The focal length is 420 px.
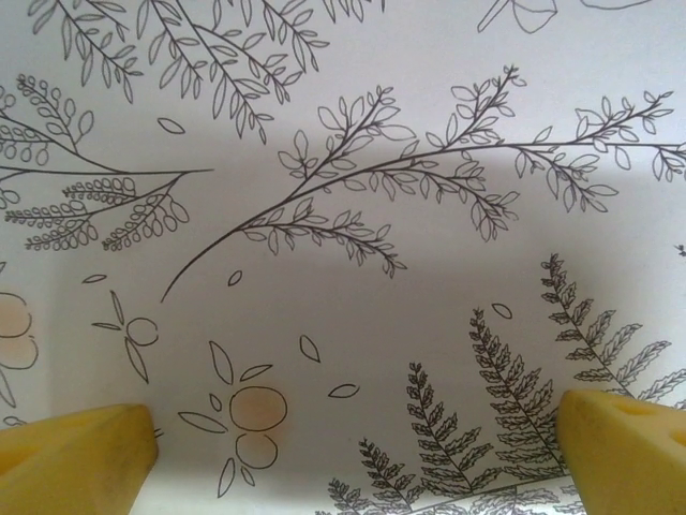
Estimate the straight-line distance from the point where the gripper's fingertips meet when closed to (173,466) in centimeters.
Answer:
4.3

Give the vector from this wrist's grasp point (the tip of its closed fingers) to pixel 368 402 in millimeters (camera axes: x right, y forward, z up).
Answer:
(3, -1, 2)

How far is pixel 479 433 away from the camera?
0.310 feet

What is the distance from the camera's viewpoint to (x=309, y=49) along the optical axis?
84 mm

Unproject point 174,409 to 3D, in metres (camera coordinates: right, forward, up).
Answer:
(-0.039, 0.093, -0.034)

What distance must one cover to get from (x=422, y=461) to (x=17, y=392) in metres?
0.092

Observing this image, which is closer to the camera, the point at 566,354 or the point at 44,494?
the point at 44,494

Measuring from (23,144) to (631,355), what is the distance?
13.9 centimetres

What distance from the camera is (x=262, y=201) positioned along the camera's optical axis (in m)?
0.087

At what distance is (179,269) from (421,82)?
0.064 meters

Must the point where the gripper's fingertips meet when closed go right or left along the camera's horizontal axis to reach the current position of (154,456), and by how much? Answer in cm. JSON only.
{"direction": "left", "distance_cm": 4.6}

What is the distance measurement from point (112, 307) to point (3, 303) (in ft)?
0.077

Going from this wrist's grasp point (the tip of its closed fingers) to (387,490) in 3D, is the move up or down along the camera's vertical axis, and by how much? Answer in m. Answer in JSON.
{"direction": "down", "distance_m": 0.019}

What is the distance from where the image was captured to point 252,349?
9.1cm

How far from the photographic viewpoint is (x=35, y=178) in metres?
0.086

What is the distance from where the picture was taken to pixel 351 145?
3.40 inches

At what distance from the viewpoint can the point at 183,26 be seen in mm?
83

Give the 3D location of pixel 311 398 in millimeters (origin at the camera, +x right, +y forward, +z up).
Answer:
(-8, 93, -31)

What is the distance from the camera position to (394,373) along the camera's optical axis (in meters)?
0.092

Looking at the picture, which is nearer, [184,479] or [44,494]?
[44,494]

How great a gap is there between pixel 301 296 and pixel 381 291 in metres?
0.017

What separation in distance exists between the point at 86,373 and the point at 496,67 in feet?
0.360

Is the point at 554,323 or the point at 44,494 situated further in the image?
the point at 554,323

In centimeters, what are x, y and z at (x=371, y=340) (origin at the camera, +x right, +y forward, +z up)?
(0.5, 9.1, -1.8)

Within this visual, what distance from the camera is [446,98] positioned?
0.280ft
